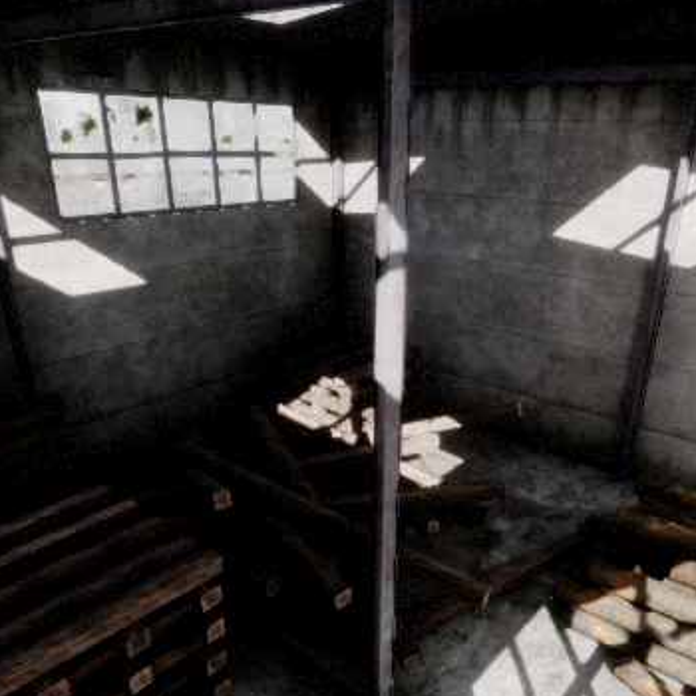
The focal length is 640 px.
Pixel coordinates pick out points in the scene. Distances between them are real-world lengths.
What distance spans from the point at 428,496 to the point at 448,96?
27.4 ft

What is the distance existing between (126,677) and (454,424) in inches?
249

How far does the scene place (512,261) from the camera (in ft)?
43.4

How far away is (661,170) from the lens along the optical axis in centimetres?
1095

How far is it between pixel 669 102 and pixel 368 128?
6.52m

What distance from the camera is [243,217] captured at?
46.5 feet

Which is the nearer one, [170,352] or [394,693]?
[394,693]

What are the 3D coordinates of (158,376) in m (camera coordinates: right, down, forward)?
(-3.82, 0.67, 13.33)

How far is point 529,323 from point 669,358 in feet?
9.43

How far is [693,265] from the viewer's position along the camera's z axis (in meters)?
10.9

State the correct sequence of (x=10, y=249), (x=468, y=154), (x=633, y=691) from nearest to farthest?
1. (x=633, y=691)
2. (x=10, y=249)
3. (x=468, y=154)

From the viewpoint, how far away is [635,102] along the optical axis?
11.0 metres

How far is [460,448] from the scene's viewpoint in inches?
543

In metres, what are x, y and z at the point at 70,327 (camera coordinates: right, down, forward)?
(-4.87, -0.29, 11.83)

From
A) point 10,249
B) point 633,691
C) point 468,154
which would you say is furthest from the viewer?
point 468,154

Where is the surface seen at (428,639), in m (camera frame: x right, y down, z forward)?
(1.12, 4.02, 8.27)

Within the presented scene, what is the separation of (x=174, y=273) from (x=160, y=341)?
1.37 m

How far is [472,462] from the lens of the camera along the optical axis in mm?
13166

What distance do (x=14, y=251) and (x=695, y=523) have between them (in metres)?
11.0

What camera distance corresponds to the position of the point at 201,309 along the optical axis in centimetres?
1382

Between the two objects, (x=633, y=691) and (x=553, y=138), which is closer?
(x=633, y=691)

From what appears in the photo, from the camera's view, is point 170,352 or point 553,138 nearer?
point 553,138

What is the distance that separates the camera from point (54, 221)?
446 inches
